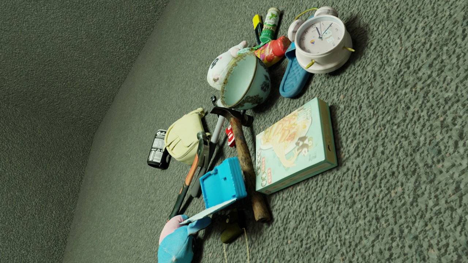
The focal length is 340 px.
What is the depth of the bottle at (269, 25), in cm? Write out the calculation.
Edge pixels: (275, 7), (264, 44)
Real size parallel to the image plane ≈ 11.4 cm
Size in pixels = √((275 - 264)² + (44 - 7)²) = 39 px
Distance = focal length × real size / size in pixels = 340 × 11.4 / 39 = 99.4 cm
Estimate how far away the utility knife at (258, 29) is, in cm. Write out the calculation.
Edge pixels: (255, 15), (260, 43)
Real size parallel to the image plane ≈ 9.2 cm
Size in pixels = √((260 - 255)² + (43 - 15)²) = 28 px
Distance = focal length × real size / size in pixels = 340 × 9.2 / 28 = 111.7 cm
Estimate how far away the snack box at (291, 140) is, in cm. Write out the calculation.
Edge pixels: (325, 102), (257, 191)
Real size parallel to the image plane ≈ 23.5 cm
Size in pixels = √((325 - 257)² + (191 - 102)²) = 112 px
Distance = focal length × real size / size in pixels = 340 × 23.5 / 112 = 71.3 cm
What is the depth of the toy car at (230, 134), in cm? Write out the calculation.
Edge pixels: (229, 125), (233, 146)
Real size parallel to the image plane ≈ 6.3 cm
Size in pixels = √((233 - 229)² + (146 - 125)²) = 21 px
Distance = focal length × real size / size in pixels = 340 × 6.3 / 21 = 102.0 cm
